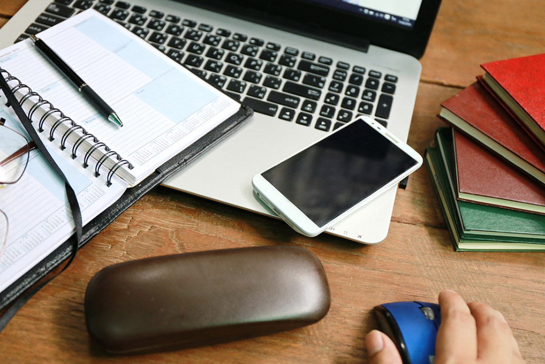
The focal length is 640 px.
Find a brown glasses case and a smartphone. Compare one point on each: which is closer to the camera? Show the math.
Brown glasses case: pixel (205, 297), depth ≈ 41.7 cm
Smartphone: pixel (335, 175), depth ≈ 50.3 cm
Depths: 41.7 < 50.3
Answer: brown glasses case
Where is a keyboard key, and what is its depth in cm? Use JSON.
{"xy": [302, 90], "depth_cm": 57.4}
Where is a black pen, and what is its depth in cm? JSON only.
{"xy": [77, 81], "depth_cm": 52.2}
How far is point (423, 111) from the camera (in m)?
0.615
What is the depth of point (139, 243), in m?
0.486
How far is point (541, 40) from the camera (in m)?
0.709
